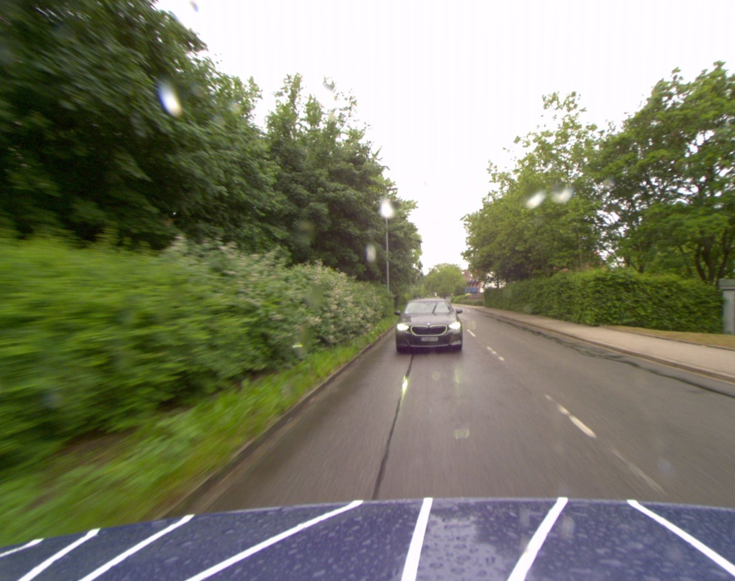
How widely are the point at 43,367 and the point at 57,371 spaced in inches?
7.2

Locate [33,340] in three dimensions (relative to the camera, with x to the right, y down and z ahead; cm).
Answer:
(-273, 43, 383)

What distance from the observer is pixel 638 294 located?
1564 cm

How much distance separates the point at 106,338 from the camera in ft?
14.0

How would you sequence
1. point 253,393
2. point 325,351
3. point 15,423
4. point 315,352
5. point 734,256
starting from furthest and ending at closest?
1. point 734,256
2. point 325,351
3. point 315,352
4. point 253,393
5. point 15,423

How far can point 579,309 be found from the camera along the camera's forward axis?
56.9 ft

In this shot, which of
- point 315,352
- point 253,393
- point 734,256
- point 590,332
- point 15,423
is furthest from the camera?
point 734,256

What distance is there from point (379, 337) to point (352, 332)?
2626 millimetres

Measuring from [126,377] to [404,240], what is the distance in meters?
28.9

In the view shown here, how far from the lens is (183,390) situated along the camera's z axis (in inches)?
192

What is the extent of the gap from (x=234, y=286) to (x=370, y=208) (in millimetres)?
15238

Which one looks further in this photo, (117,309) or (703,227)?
(703,227)

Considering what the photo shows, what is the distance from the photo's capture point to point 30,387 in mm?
3427

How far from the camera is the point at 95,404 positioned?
3908mm

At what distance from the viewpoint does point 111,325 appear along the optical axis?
4.20m

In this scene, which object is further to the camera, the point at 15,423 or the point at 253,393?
the point at 253,393

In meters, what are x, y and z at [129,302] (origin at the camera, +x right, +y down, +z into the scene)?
(-2.57, 0.14, 4.91)

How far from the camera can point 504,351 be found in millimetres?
11239

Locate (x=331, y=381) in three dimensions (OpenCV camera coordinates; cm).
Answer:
(-62, 176, 790)

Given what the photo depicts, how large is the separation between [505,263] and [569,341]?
2564cm

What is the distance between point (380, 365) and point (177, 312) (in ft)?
19.3

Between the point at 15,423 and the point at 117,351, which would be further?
the point at 117,351

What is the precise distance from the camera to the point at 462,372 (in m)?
8.47
